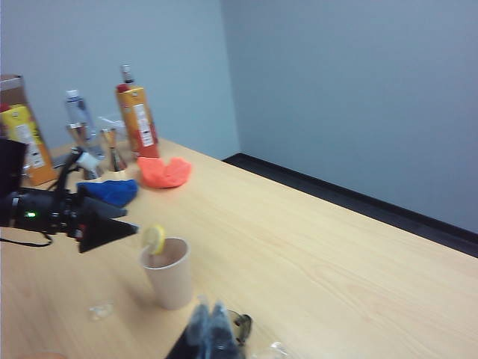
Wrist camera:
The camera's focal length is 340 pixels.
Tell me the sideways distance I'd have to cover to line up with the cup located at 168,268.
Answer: 105 mm to the left
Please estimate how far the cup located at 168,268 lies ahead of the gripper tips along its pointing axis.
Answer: approx. 285 mm
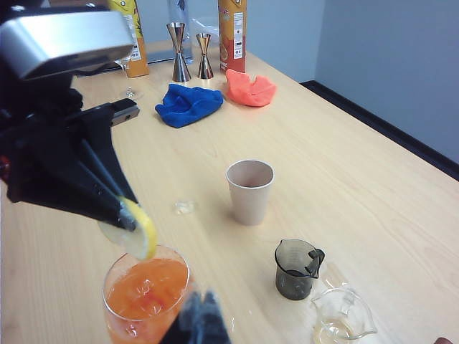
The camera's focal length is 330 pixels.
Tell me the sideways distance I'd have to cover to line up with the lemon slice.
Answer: 59 mm to the left
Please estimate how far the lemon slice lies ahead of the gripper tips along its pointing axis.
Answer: approx. 105 mm
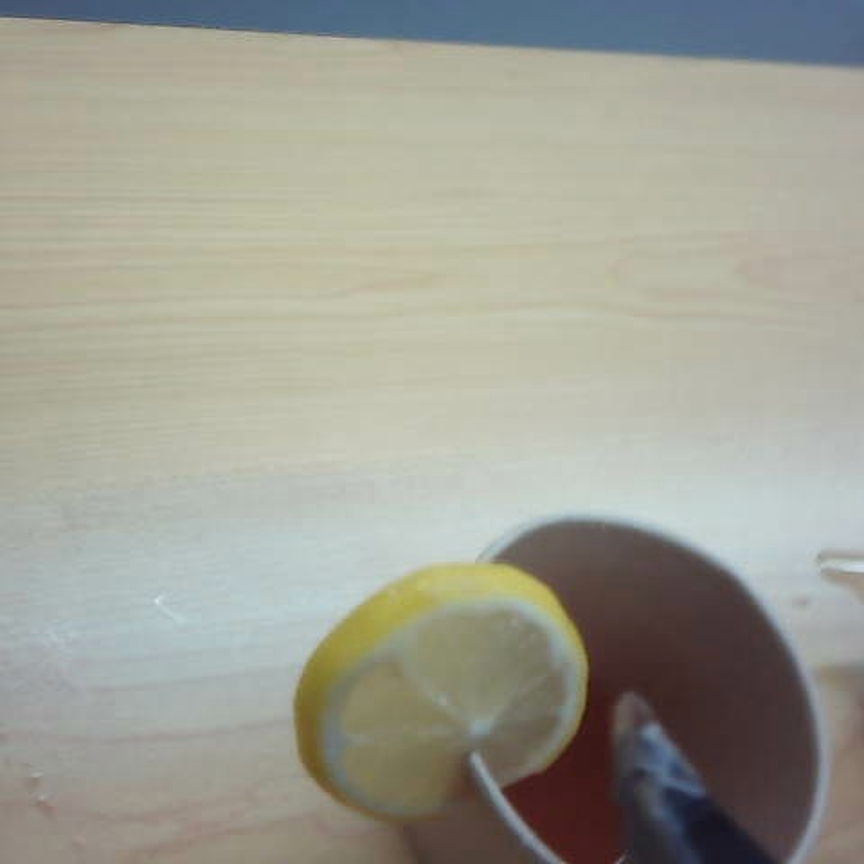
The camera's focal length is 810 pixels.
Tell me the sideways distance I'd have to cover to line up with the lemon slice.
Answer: 25 mm to the right
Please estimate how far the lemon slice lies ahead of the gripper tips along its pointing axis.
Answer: approx. 35 mm
